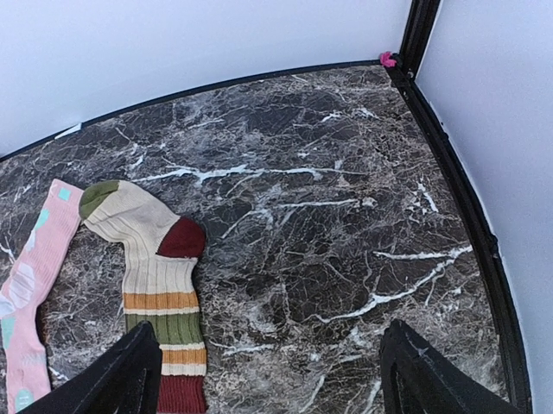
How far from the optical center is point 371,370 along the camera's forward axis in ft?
0.77

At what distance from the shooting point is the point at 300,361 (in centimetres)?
24.5

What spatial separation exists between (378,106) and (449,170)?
127mm

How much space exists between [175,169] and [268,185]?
116 millimetres

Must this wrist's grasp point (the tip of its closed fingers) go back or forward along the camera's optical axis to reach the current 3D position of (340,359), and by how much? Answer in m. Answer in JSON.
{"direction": "forward", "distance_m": 0.149}

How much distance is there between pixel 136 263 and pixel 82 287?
83 millimetres

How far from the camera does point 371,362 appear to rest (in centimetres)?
23.8

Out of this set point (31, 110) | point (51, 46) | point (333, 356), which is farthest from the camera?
point (31, 110)

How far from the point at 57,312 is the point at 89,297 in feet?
0.18

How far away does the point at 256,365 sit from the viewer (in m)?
0.25

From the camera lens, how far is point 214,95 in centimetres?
39.5

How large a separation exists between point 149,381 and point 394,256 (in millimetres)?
259

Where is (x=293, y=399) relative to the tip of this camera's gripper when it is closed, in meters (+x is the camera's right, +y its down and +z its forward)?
(0.022, 0.124, 0.137)

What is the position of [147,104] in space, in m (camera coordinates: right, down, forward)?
(-0.184, -0.155, 0.405)

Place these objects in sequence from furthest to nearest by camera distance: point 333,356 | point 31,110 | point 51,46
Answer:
point 31,110 → point 51,46 → point 333,356

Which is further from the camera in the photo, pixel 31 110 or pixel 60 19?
pixel 31 110

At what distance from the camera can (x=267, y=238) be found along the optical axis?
30.0cm

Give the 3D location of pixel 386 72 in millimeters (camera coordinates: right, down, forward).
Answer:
(176, -201, 389)

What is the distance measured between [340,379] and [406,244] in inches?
5.90

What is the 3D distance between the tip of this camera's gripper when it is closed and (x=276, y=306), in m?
0.18

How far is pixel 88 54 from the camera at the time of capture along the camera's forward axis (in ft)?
1.05

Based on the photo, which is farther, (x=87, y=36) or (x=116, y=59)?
(x=116, y=59)

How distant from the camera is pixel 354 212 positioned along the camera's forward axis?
0.30 metres

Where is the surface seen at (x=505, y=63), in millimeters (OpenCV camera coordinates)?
(266, -161, 230)

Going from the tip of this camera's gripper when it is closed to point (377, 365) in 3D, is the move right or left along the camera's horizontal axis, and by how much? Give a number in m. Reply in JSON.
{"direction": "right", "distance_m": 0.100}

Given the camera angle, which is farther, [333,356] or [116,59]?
[116,59]

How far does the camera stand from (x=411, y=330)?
0.09 meters
